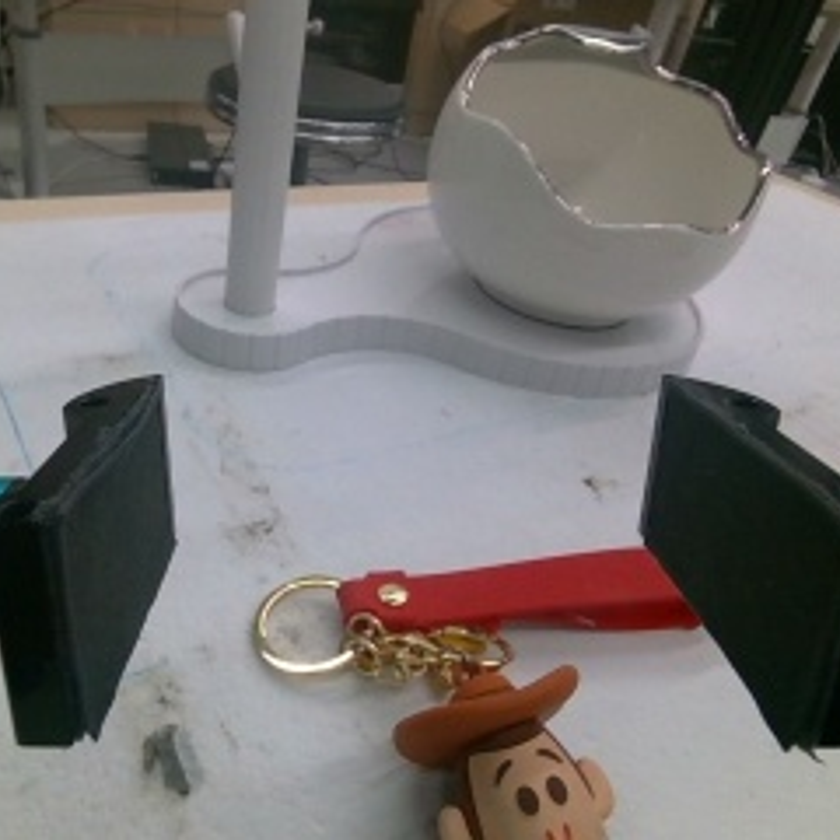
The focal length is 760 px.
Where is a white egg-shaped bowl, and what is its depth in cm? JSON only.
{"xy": [596, 176], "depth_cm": 36.8}
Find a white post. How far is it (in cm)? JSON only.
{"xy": [274, 50], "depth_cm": 24.5}
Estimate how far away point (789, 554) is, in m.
0.076
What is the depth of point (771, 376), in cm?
35.9
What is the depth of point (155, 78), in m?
1.817
